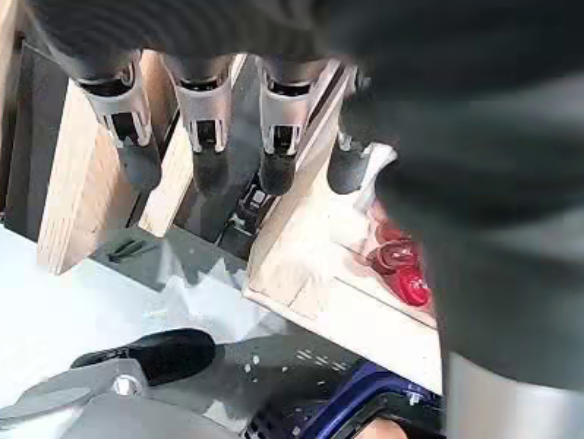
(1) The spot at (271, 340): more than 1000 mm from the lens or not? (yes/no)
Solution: no
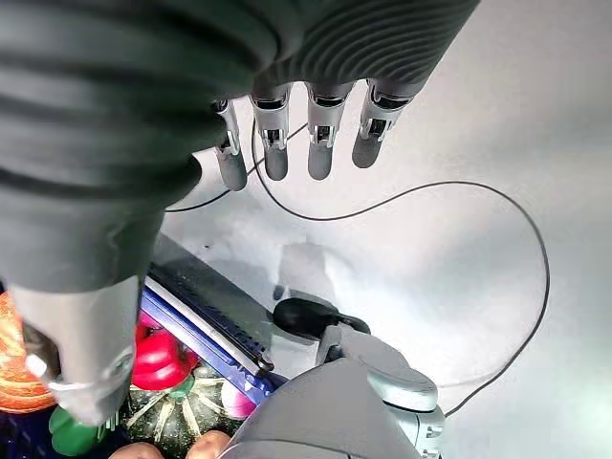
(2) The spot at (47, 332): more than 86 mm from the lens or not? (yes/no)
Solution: no
